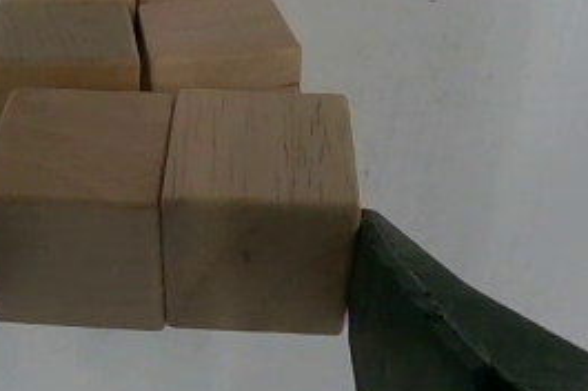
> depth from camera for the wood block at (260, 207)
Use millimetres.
Roughly 132 millimetres.
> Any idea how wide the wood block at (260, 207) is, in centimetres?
Around 3.0 centimetres, I'd say.
